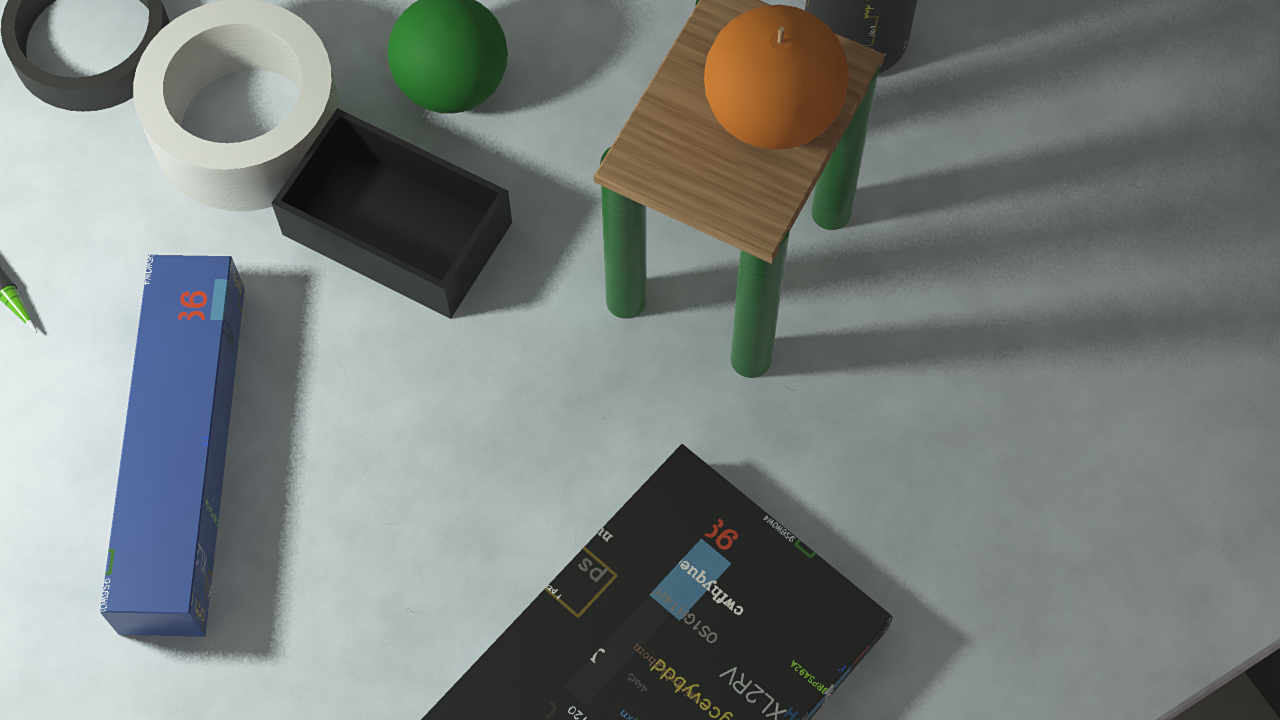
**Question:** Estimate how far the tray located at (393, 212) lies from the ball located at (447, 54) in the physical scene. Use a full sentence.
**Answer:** The segment joining the ball located at (447, 54) and the tray located at (393, 212) has a length of 0.094 m.

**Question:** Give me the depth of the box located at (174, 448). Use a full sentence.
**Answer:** The camera's distance to the box located at (174, 448) comes out to 1.046 m.

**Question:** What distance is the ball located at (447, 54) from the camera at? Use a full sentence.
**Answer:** From the viewpoint of this photo, the ball located at (447, 54) is 1.116 m away.

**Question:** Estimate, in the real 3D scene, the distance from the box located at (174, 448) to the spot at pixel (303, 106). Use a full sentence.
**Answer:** The distance of the box located at (174, 448) from the spot at pixel (303, 106) is about 0.204 m.

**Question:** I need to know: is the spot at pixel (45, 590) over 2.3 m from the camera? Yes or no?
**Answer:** No.

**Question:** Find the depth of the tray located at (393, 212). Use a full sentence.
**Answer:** Looking through the camera, the tray located at (393, 212) is about 1.143 m away.

